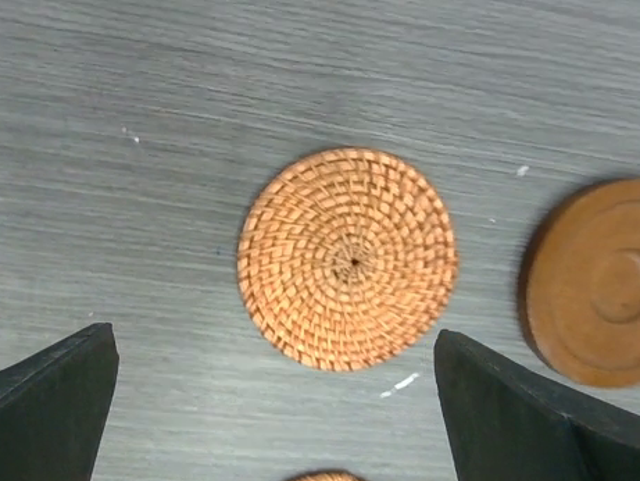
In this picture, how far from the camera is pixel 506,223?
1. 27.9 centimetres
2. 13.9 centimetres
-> 1. 27.9 centimetres
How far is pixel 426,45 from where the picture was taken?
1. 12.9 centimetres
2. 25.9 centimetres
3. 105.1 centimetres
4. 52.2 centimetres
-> 2. 25.9 centimetres
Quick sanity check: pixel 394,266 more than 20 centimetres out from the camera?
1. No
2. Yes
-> 2. Yes
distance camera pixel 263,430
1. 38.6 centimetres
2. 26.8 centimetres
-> 2. 26.8 centimetres
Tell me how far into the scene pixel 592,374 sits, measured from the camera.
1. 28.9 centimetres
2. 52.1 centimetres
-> 1. 28.9 centimetres
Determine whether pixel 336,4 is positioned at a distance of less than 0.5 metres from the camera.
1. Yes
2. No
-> 1. Yes
